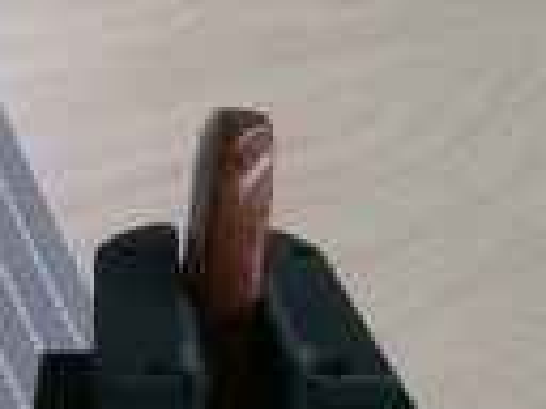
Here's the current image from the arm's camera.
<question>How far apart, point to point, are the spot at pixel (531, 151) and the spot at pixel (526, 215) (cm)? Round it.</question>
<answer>About 4 cm.</answer>
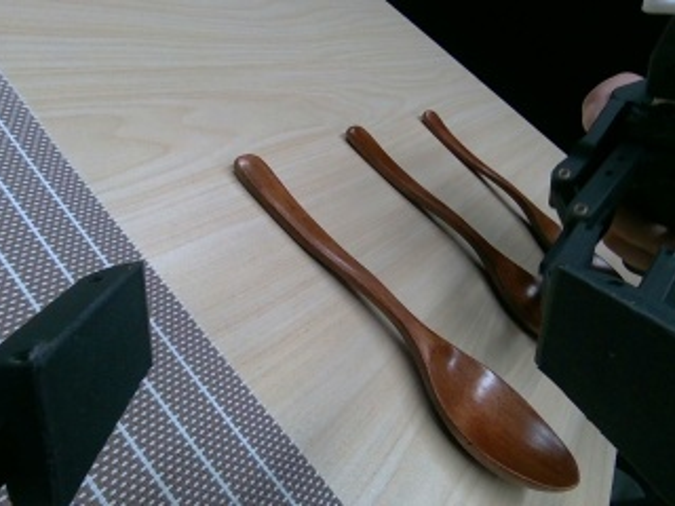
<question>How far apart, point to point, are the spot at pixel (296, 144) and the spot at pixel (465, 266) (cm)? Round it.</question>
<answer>About 12 cm.</answer>
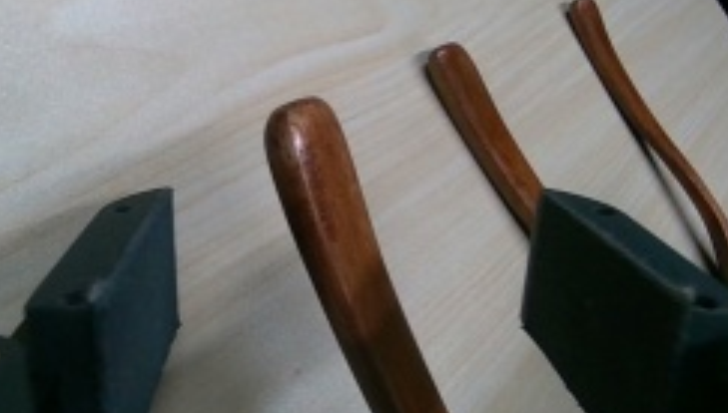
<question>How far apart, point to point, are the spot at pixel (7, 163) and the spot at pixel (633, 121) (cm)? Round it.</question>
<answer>About 23 cm.</answer>
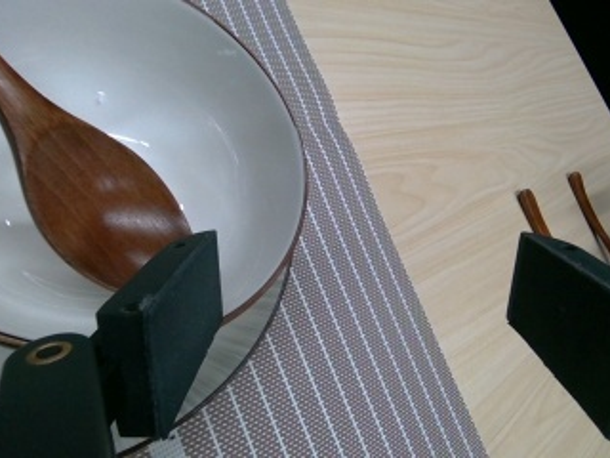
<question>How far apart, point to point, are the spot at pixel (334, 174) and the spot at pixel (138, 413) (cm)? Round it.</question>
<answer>About 20 cm.</answer>
